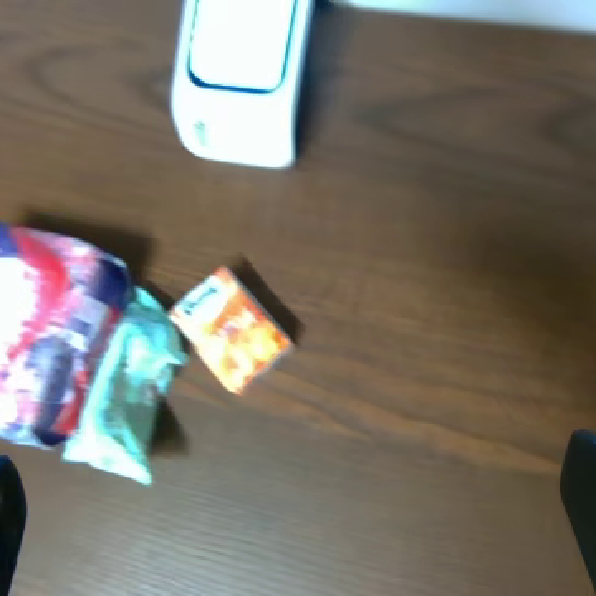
**Question:** Is the x-value of the packet @ [0, 365] larger than that of the orange foil-wrapped snack bar in the image?
**Answer:** No.

**Question:** Seen from the camera, does reaching the orange foil-wrapped snack bar from its right put the hand between the packet @ [0, 365] and the orange foil-wrapped snack bar?
**Answer:** No.

